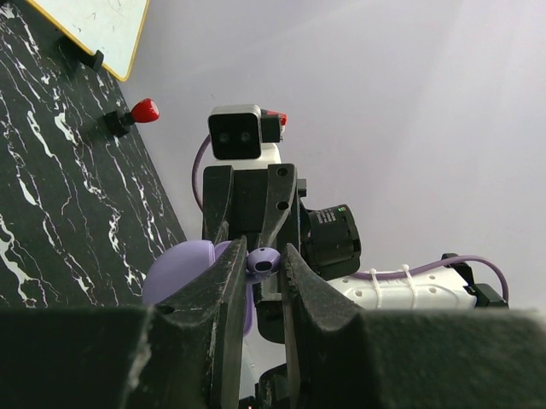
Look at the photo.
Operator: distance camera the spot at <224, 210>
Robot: roughly 22.8cm
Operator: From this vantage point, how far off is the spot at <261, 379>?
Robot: roughly 48.1cm
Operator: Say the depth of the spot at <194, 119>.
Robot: roughly 67.2cm
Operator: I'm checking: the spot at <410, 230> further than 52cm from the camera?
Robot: yes
